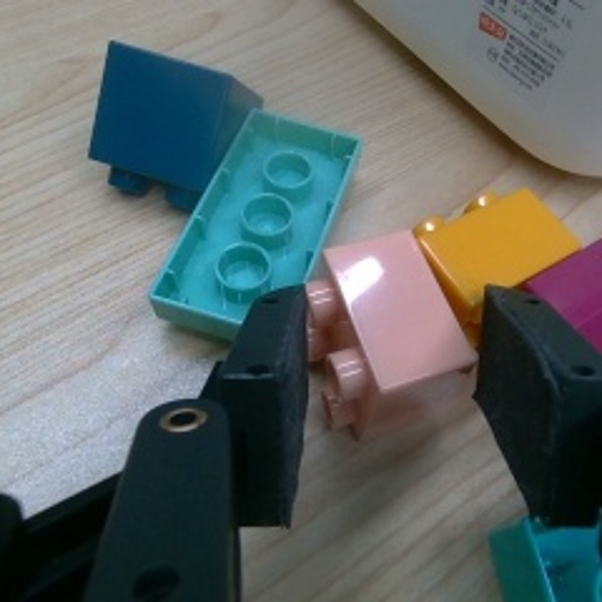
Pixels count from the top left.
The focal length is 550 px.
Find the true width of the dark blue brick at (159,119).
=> It's about 1.3 in across.
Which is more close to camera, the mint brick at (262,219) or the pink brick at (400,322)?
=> The closer one is the pink brick.
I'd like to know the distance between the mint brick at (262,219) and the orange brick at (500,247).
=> ~2.4 in
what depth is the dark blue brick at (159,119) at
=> It's about 5.2 in away.
